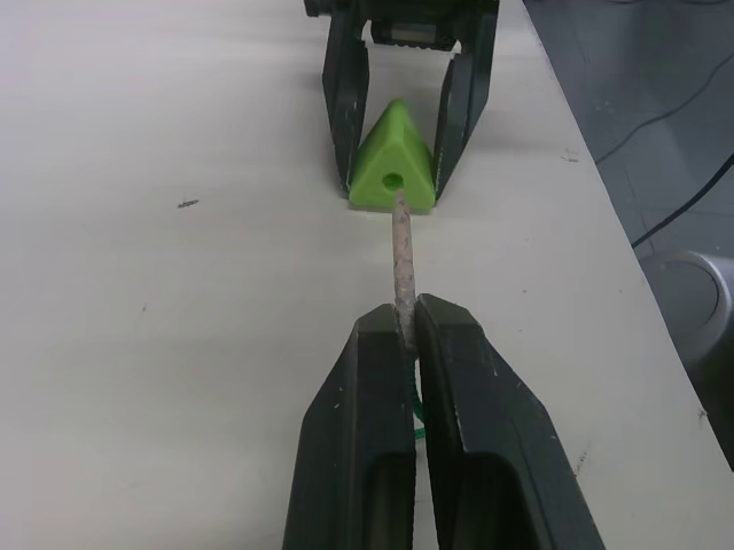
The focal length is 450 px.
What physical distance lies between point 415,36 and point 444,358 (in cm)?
15.7

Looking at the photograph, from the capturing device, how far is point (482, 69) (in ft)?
0.535

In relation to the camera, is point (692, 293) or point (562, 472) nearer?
point (562, 472)

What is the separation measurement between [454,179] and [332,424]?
0.147 m

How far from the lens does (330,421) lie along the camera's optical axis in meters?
0.064

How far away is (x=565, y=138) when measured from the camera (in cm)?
20.8

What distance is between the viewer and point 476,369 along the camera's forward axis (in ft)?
0.226

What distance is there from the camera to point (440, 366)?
0.070m

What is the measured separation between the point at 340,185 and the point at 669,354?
0.434 feet

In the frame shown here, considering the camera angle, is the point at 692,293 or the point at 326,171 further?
the point at 692,293

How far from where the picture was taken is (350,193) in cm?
17.2

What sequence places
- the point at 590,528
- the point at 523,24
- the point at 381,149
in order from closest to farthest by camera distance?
the point at 590,528
the point at 381,149
the point at 523,24

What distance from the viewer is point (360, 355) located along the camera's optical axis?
0.073 meters

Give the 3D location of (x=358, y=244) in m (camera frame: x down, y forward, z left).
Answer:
(-0.011, 0.168, 0.003)

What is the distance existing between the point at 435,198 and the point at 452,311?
9.2 cm

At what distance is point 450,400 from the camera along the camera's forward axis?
0.064 meters

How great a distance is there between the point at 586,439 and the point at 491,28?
0.468 ft

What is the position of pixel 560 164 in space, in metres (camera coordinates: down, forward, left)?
(-0.048, 0.198, -0.085)

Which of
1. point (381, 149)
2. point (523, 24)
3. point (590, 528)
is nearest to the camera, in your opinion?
point (590, 528)

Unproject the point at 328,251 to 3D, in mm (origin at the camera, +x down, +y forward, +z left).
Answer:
(-8, 166, 14)

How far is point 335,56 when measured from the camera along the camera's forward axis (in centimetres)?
16.6

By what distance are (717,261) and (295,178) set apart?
0.282 meters
